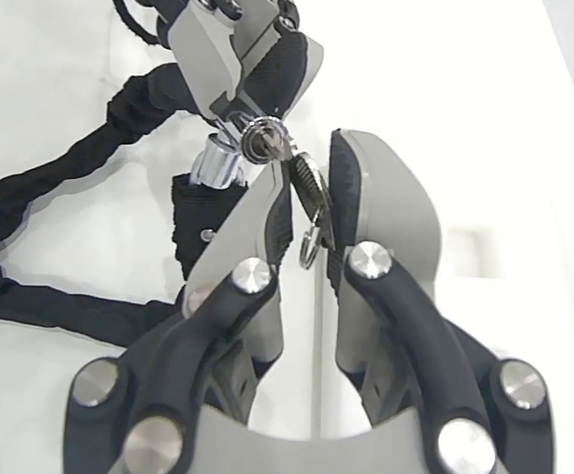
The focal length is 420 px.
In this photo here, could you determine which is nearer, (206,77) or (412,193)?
(412,193)

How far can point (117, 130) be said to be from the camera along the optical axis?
0.30 meters

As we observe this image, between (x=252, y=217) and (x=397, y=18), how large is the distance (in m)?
0.38

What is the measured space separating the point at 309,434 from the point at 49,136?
0.27m

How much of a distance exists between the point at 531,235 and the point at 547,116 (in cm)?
16.4

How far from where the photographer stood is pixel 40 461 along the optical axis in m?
0.27

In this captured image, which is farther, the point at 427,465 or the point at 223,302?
the point at 223,302

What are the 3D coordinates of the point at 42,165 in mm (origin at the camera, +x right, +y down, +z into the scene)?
(-164, -48, 287)

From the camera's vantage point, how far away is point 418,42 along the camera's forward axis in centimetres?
38.4

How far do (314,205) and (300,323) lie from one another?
0.20 meters

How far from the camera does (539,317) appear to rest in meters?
0.30

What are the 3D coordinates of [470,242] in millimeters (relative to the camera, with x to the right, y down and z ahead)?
(140, 5, 311)

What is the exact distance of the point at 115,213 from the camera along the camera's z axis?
0.982ft

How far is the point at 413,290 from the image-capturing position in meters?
0.08

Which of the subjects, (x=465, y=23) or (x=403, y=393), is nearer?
(x=403, y=393)

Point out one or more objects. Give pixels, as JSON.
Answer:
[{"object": "small key ring", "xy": [309, 247]}]

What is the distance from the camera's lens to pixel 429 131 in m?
0.36

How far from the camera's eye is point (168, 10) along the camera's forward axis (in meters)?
0.17
